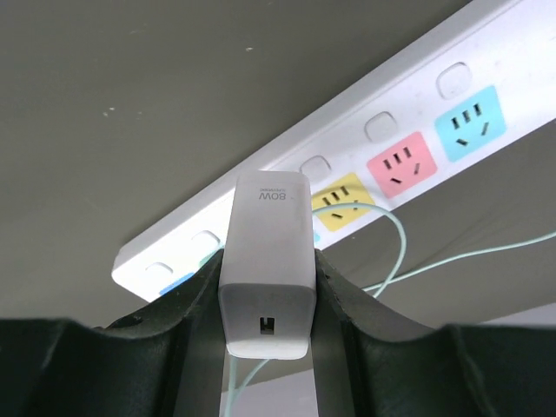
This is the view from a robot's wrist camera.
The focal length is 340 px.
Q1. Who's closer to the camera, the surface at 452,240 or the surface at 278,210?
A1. The surface at 278,210

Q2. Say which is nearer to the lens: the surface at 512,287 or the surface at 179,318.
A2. The surface at 179,318

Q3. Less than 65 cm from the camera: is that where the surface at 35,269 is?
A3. Yes

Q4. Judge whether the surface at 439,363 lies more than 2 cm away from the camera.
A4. Yes

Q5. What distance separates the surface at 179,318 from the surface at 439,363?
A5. 5.8 cm

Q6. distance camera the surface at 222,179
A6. 21.6 cm

